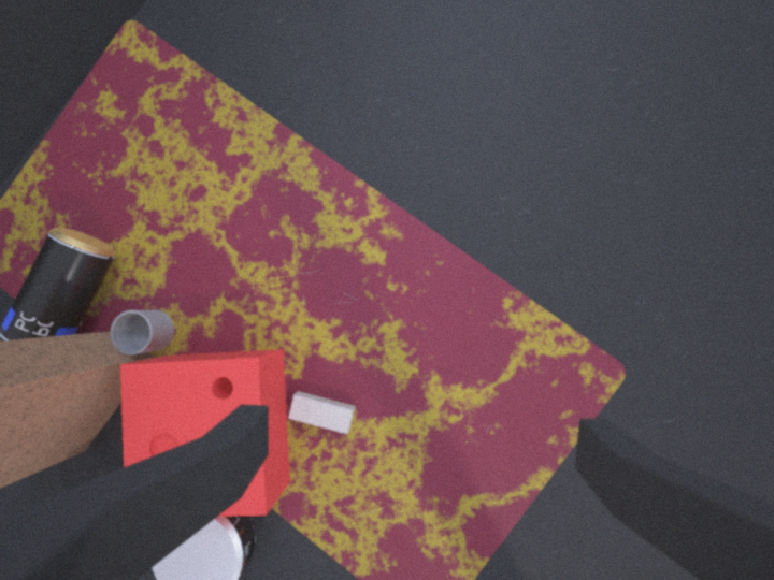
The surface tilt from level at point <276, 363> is 90°.
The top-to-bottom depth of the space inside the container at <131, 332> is 2.4 cm.
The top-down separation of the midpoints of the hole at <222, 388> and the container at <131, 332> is 10.9 cm.
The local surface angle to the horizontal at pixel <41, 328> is 41°.
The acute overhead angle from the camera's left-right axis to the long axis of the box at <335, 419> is 13°.
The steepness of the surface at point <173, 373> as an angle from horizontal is 0°.
